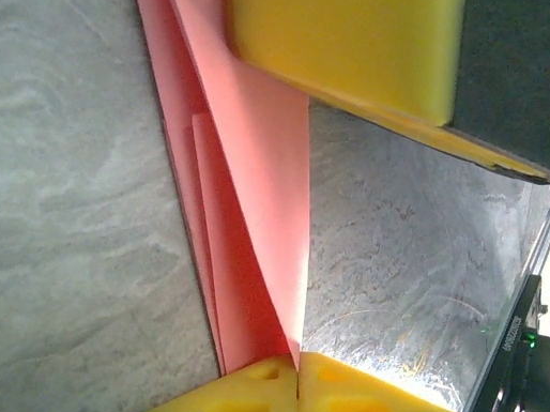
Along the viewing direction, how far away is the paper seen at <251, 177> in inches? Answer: 3.3
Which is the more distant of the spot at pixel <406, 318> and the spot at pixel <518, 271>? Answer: spot at pixel <518, 271>
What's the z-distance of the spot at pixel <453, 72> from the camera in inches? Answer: 2.2
